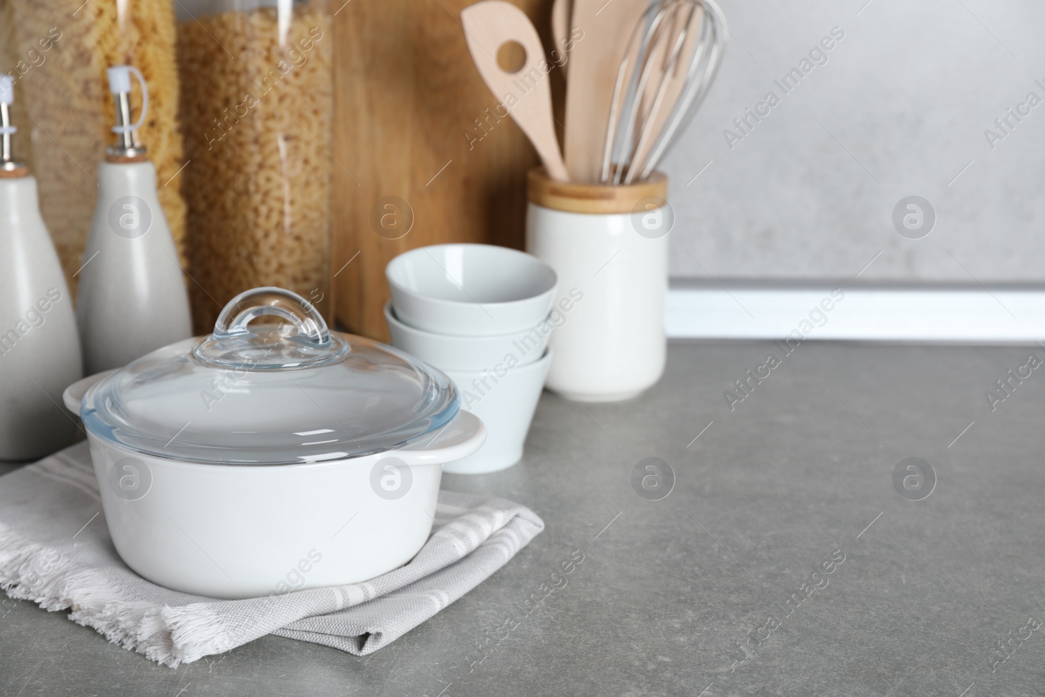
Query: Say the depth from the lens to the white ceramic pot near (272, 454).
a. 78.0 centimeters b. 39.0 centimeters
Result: a. 78.0 centimeters
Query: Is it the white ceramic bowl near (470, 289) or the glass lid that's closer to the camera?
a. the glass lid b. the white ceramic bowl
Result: a. the glass lid
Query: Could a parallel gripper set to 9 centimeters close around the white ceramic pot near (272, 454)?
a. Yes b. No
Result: b. No
